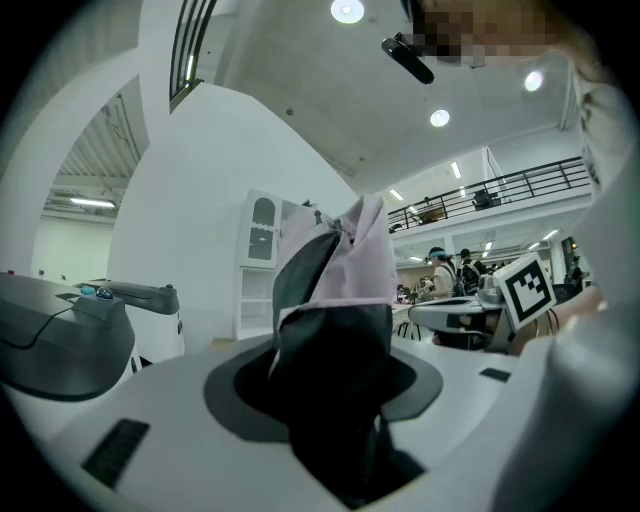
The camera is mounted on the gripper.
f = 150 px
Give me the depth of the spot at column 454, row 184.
3.845 m
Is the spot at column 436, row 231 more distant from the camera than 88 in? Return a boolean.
true
